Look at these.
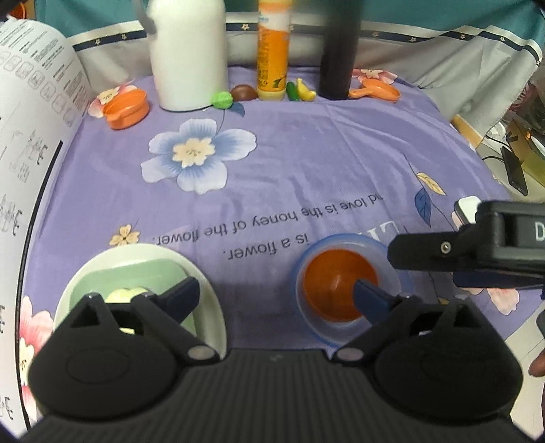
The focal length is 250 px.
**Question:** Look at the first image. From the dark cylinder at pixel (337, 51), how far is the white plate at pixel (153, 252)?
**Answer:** approximately 436 mm

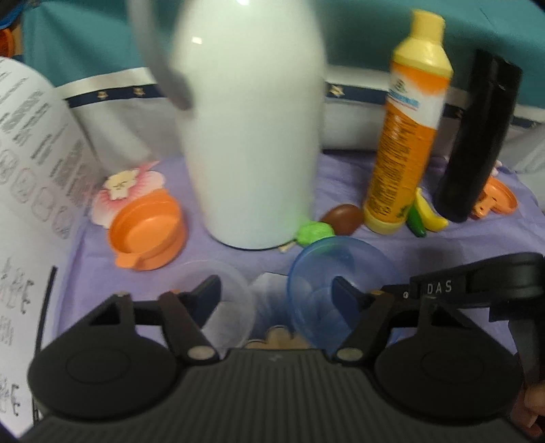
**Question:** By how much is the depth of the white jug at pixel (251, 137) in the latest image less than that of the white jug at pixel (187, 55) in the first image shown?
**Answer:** 145 mm

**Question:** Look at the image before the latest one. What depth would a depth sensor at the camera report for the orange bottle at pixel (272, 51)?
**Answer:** approximately 353 mm

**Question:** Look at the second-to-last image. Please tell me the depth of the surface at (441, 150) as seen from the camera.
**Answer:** approximately 382 mm

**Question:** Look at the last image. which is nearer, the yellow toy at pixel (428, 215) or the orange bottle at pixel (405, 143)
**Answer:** the orange bottle

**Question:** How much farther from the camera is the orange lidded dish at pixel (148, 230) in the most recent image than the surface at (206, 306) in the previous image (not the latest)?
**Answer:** 87 mm

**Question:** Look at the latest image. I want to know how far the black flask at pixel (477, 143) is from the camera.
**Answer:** approximately 217 mm

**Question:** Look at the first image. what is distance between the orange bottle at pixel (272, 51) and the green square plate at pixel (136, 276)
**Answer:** approximately 382 mm

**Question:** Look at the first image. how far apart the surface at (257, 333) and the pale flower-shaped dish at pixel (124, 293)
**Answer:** approximately 133 mm

